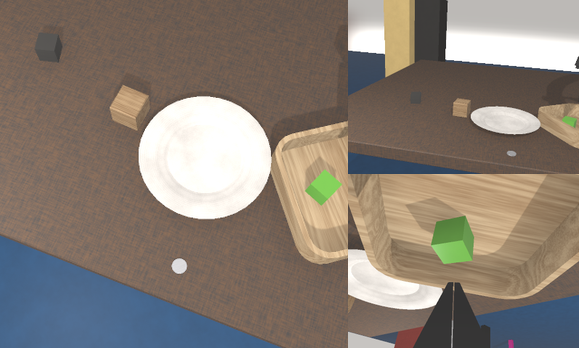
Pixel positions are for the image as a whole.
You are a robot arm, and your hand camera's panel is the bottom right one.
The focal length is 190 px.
> The tray seen at x=497, y=204 vs the plate seen at x=373, y=283: is the first one farther from the camera? Answer yes or no.
No
> Which is farther away in this picture, the point at x=423, y=342 or the point at x=401, y=215?
The point at x=401, y=215
> Tell me the distance between the point at x=401, y=215 and the tray seen at x=497, y=204. Write numbers in words.
Nine centimetres
> Tell me how far into the scene the block seen at x=453, y=240 sits, measured from the camera. Write numbers in words.
Sixteen centimetres
> need distance the point at x=360, y=284 to the block seen at x=453, y=240
Write numbers in words.
Twenty-three centimetres
> What distance separates the point at x=500, y=291 from the camera? Write numbers in words.
Twenty-two centimetres
> How much farther into the scene does the point at x=360, y=284 lie than the point at x=506, y=273? Write numbers in words.
Eight centimetres
